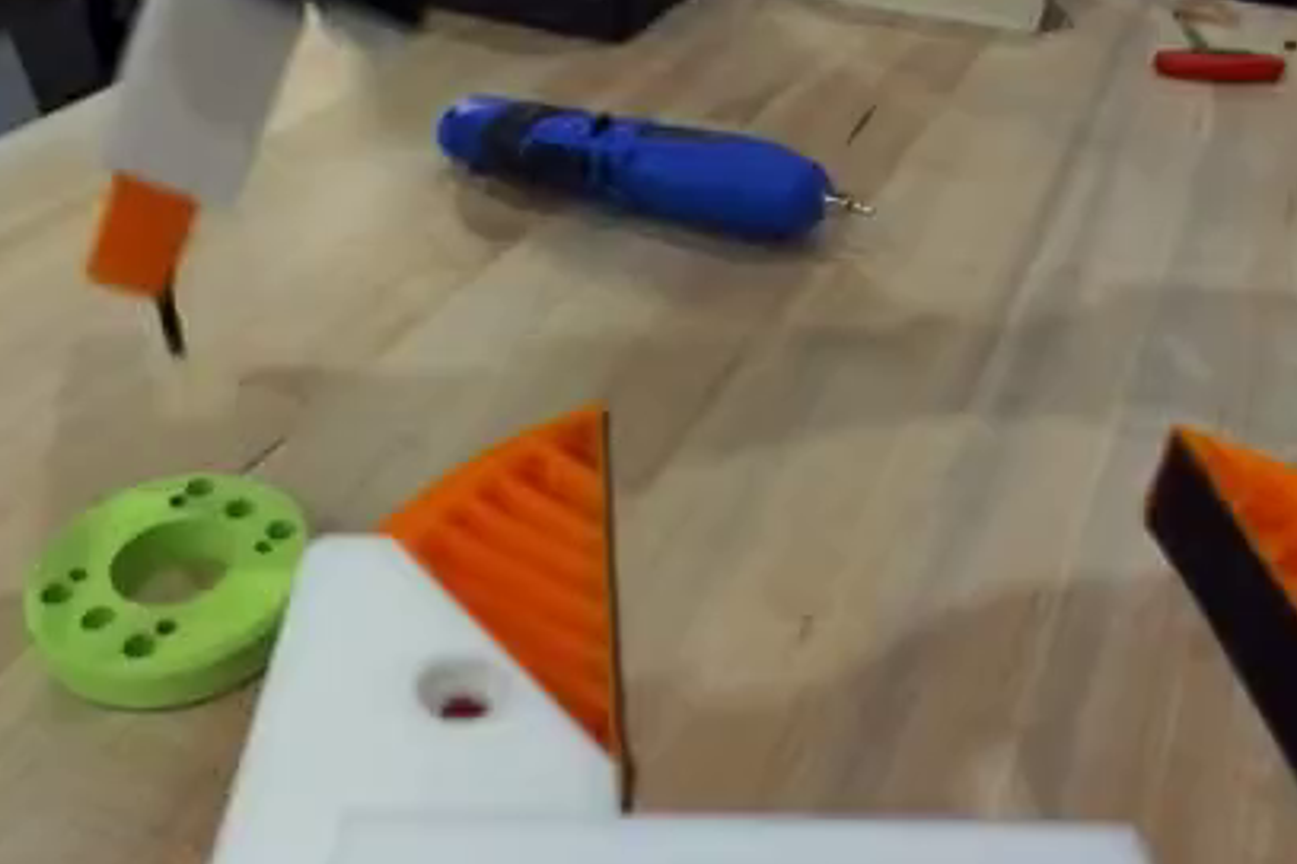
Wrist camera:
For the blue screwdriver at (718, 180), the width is 1.7 inches.
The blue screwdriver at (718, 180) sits 21.6 inches from the camera.
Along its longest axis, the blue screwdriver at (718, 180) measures 8.9 inches.
